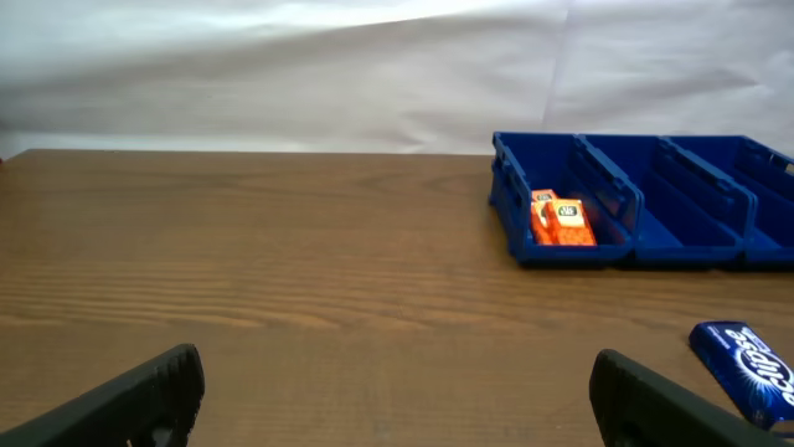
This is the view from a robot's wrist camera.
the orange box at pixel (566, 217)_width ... 3.7 cm
